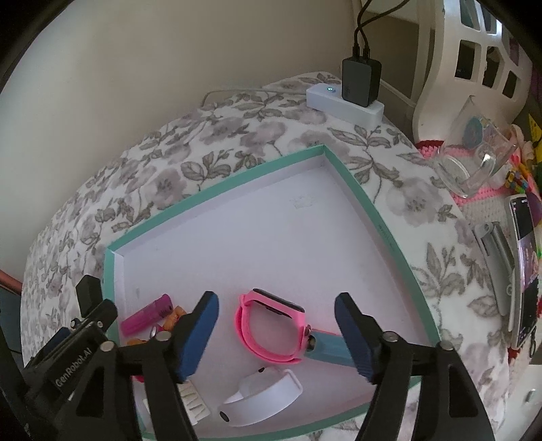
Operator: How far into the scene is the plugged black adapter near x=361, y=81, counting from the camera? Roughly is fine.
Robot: About 7 inches from the camera.
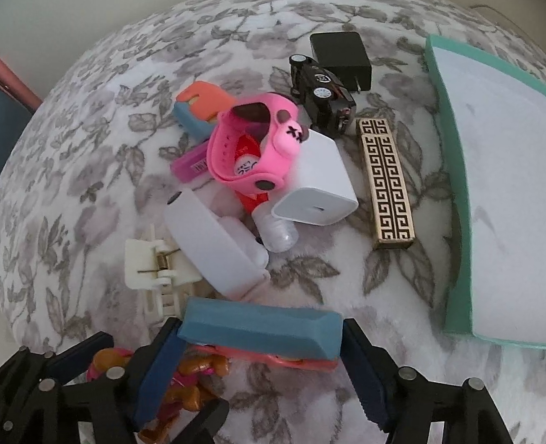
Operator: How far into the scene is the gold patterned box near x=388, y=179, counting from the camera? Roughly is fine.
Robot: About 5 inches from the camera.
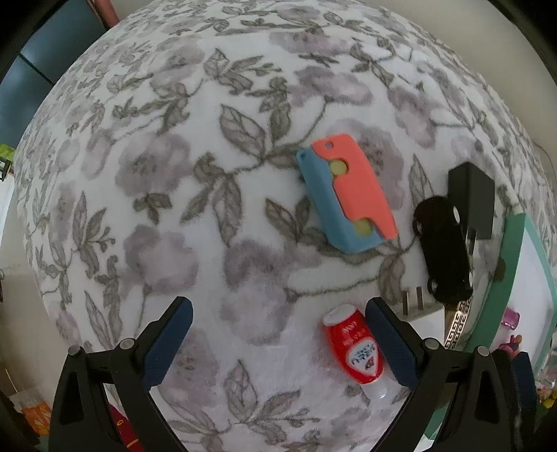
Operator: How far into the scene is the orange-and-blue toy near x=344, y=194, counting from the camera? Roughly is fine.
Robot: About 4 inches from the camera.
